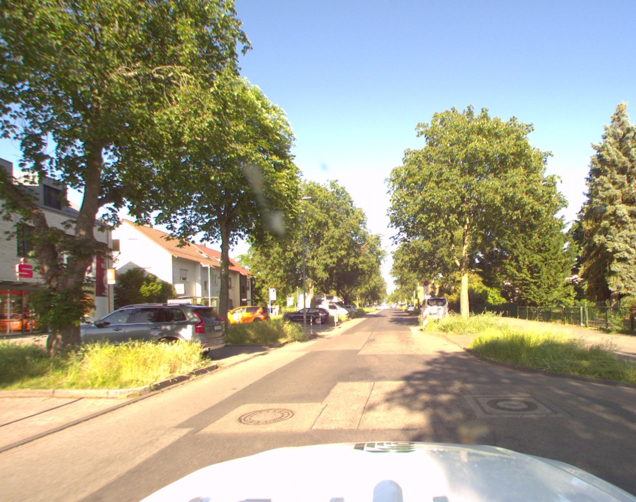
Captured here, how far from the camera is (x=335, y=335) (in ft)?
63.6

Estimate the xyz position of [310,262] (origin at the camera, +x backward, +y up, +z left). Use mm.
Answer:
(-37200, -1186, 514)

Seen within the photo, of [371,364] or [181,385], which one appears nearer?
[181,385]

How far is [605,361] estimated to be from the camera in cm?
681

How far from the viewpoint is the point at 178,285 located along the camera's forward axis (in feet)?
127

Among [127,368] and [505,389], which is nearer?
[505,389]

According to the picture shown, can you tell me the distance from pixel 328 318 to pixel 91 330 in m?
21.6

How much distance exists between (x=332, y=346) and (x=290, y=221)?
19.1 ft

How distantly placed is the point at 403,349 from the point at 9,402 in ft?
31.6

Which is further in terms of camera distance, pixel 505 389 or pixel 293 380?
pixel 293 380

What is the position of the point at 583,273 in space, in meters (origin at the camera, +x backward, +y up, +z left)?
(-26.79, -1.62, -21.37)

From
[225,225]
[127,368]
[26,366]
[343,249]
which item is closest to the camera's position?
[127,368]

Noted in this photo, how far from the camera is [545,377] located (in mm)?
6649

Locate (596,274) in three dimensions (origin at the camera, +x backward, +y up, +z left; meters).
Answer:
(-26.84, -1.70, -22.53)

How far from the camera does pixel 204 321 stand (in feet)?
37.5

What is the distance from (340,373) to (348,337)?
9.51 m

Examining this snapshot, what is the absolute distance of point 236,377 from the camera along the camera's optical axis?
8549 millimetres

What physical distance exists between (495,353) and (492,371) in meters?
1.75

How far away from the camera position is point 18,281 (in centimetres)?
2203

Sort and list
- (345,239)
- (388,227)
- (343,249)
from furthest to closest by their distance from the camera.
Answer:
(343,249)
(345,239)
(388,227)

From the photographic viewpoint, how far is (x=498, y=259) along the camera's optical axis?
85.0ft

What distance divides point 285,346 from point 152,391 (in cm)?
834

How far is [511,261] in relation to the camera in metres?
24.0
